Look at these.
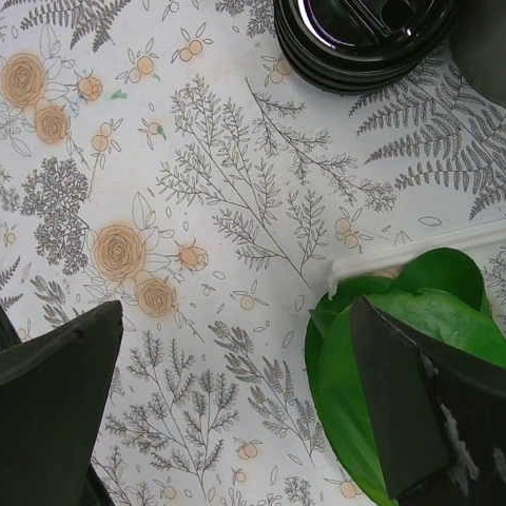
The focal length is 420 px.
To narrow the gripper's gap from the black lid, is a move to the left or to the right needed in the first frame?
right
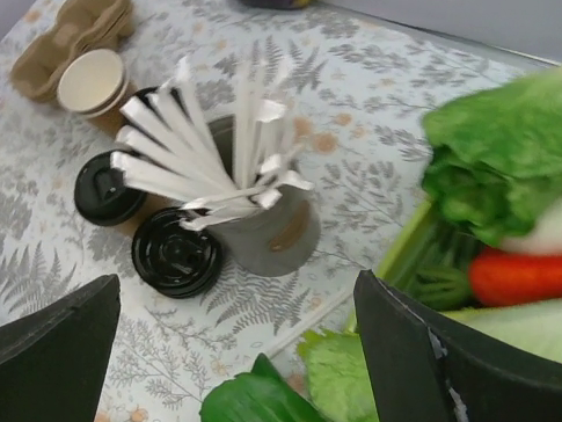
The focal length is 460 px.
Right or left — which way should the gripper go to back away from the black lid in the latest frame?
right
